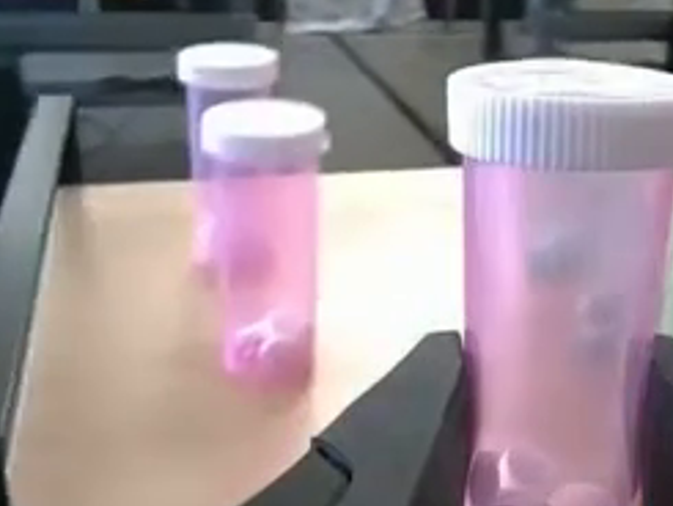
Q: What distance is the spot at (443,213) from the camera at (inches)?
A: The depth of the spot at (443,213) is 12.4 in.
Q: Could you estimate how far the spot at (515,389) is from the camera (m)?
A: The spot at (515,389) appears at a camera distance of 0.091 m.
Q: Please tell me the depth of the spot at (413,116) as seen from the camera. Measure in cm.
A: In this image, the depth of the spot at (413,116) is roughly 366.4 cm.
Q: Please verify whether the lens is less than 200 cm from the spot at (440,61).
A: no
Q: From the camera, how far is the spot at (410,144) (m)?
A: The spot at (410,144) appears at a camera distance of 3.348 m.
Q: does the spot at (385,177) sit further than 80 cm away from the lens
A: no
